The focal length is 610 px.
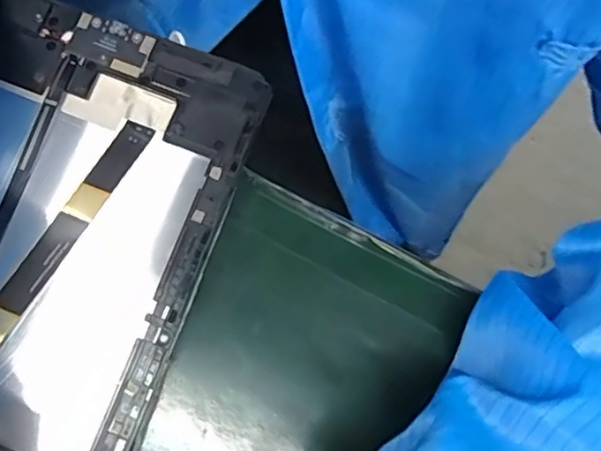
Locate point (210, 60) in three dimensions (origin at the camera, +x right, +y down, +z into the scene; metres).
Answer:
(-0.042, -0.075, 0.270)

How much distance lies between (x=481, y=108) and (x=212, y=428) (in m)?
0.183

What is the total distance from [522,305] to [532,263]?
34.46 inches

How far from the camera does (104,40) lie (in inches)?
10.36

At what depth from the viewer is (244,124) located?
266 millimetres

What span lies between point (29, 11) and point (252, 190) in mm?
132

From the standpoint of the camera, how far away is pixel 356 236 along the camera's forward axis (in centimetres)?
29.2

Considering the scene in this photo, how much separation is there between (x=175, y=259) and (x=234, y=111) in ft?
0.230

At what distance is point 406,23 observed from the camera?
0.269 metres

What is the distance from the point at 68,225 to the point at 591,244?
23.0 cm

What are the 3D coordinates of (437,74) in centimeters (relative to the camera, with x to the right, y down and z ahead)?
(5.8, -6.8, 28.1)

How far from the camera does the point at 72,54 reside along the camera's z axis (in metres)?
0.260

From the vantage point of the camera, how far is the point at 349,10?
0.894ft

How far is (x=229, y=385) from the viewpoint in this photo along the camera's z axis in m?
0.270

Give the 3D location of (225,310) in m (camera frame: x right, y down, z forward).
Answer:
(-0.036, 0.038, 0.279)

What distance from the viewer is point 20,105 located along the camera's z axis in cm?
25.9

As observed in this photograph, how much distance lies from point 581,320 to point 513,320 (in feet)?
0.078

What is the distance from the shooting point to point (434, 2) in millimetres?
257
